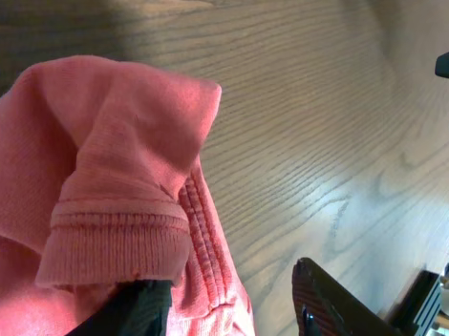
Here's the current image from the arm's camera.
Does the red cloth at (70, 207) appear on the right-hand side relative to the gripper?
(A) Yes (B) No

B

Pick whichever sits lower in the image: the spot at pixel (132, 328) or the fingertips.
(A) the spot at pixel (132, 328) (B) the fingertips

A

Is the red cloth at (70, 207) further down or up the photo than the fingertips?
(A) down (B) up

B

